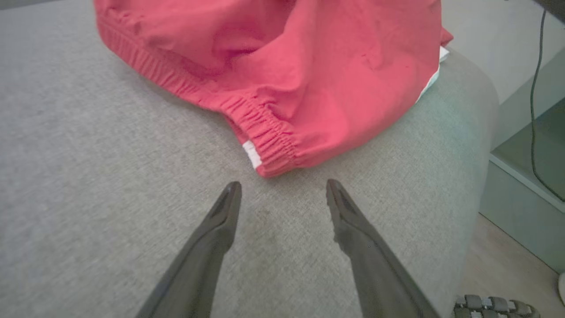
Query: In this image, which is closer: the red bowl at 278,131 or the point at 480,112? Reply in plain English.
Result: I can't answer that: there isn't a red bowl in the photo.
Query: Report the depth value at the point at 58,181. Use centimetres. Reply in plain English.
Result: 9.9 cm from the camera.
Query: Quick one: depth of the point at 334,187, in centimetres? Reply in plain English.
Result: About 9.7 cm from the camera.
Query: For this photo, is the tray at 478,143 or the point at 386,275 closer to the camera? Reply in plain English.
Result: I don't see any tray in this image.
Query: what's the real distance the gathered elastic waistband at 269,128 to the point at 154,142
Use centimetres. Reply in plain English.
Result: Best guess: 6.7 cm.
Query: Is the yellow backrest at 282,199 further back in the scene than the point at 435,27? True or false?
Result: I don't see a yellow backrest.
